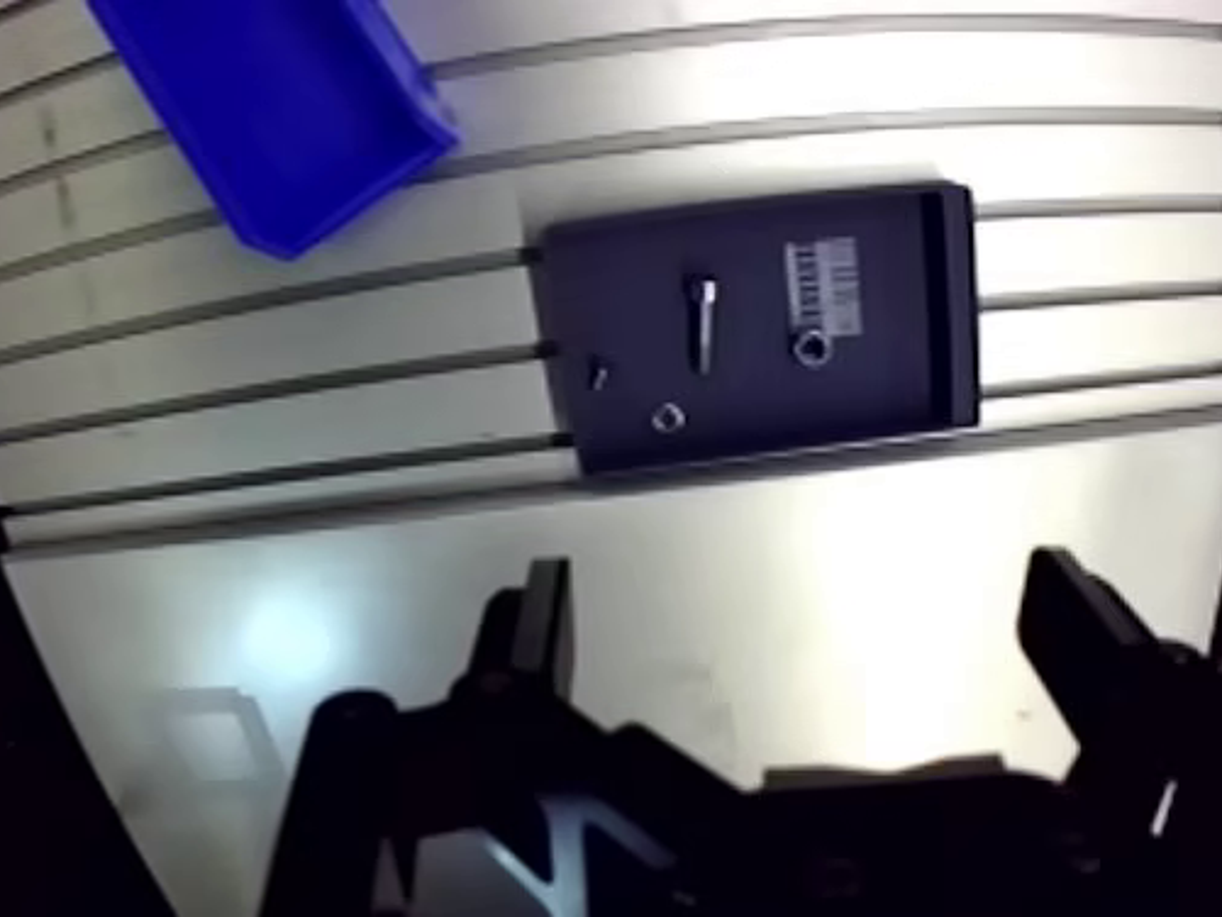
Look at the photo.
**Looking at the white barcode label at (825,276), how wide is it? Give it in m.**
0.037

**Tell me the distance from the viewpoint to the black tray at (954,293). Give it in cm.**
43.9

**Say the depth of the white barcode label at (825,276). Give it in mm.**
457

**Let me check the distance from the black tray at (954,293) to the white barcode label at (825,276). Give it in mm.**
66

